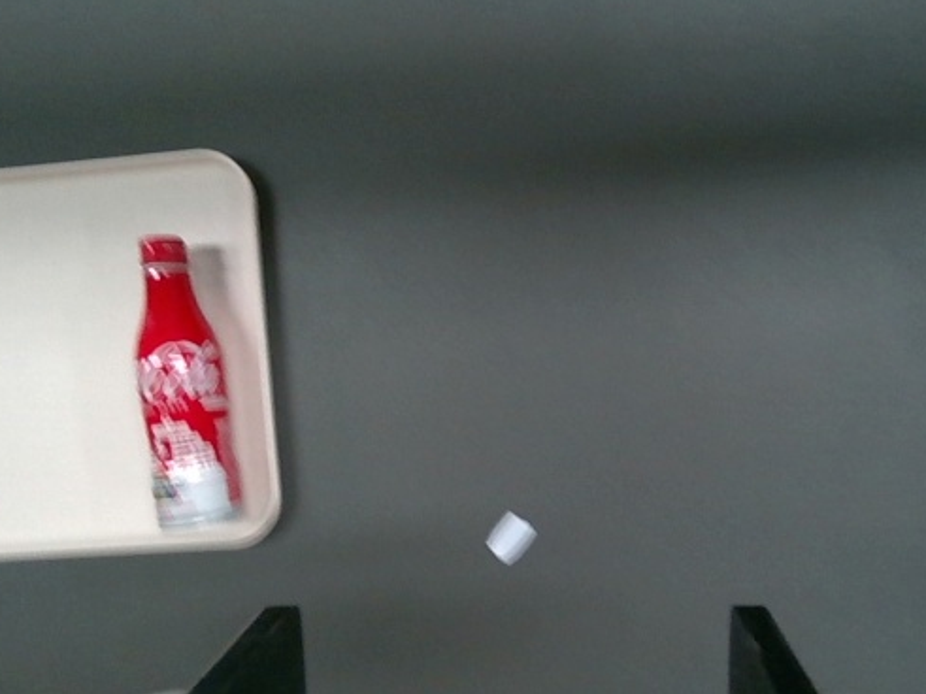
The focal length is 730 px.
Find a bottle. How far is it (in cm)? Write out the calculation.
Pixel: (181, 398)
Edges: (159, 235), (203, 526)
Span in pixels = √((203 - 159)² + (526 - 235)²) = 294 px
True span ≈ 19.5 cm
Distance = focal length × true span / span in pixels = 730 × 19.5 / 294 = 48.4 cm
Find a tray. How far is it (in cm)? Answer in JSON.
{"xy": [38, 353], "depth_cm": 51.7}
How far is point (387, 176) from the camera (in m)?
0.494
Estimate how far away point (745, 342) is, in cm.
48.2
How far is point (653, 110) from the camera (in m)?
0.484
